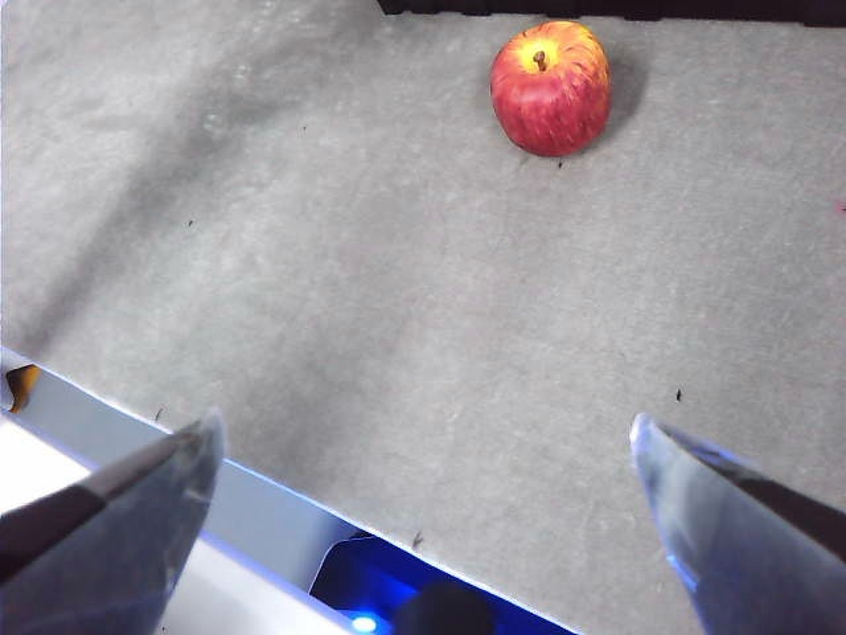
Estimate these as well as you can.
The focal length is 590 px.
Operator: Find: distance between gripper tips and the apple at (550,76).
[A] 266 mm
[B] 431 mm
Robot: [A] 266 mm
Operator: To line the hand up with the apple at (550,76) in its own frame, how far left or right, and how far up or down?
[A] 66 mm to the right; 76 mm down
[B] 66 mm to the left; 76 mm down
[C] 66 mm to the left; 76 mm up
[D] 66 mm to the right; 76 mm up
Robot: [D] 66 mm to the right; 76 mm up
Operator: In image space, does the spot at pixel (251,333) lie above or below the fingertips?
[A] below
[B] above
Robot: [B] above
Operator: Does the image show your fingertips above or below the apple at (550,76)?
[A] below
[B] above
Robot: [A] below
